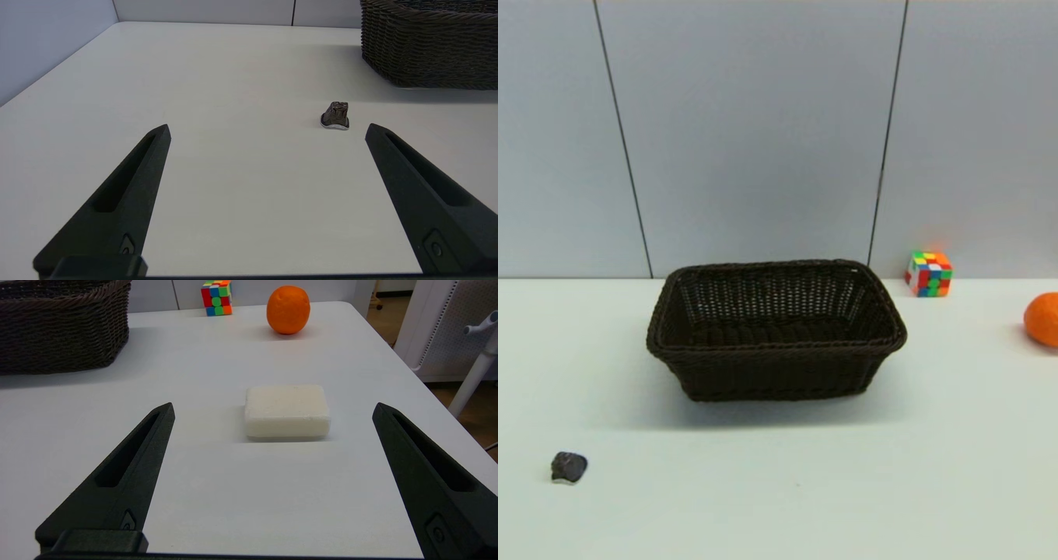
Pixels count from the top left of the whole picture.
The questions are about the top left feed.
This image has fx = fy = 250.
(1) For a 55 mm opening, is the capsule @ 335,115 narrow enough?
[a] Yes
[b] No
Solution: a
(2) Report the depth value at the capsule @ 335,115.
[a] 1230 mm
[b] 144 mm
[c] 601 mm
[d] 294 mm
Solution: d
